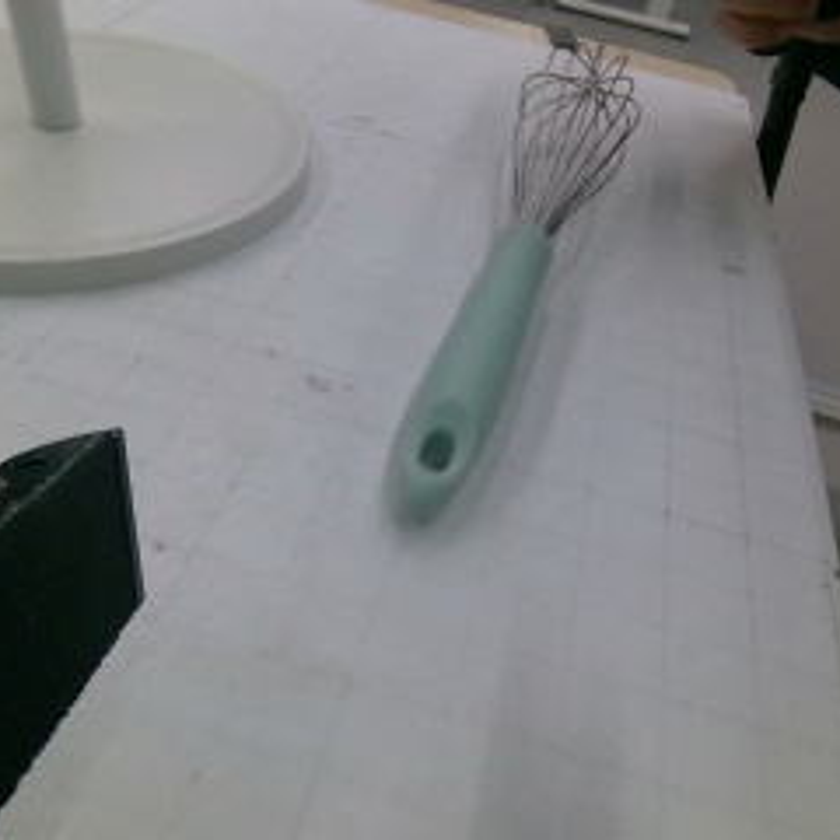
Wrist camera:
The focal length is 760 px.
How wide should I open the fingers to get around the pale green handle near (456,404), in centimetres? about 2.5 centimetres
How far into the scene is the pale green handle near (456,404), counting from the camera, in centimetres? about 21.0 centimetres
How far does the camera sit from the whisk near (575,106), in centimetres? about 44.9 centimetres
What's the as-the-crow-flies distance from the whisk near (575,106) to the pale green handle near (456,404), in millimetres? about 310 millimetres
